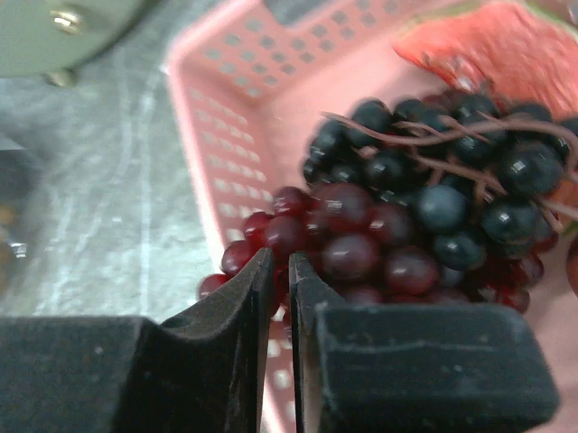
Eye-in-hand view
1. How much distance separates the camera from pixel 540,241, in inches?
It's roughly 5.6 in from the lens.
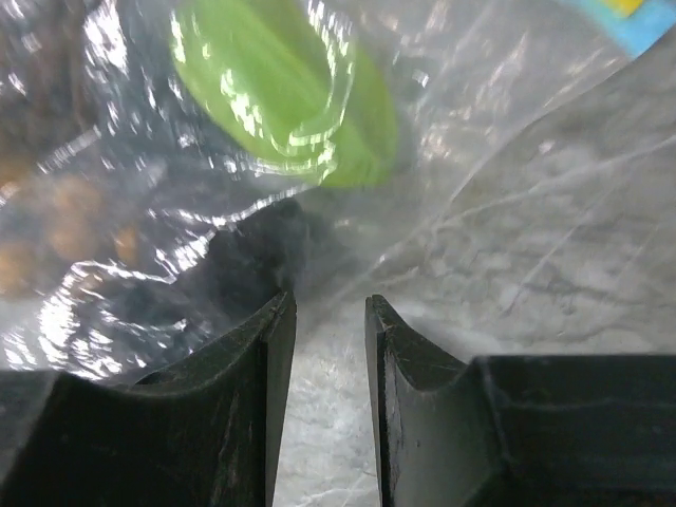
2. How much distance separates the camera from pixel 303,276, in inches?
It's roughly 7.3 in from the lens.
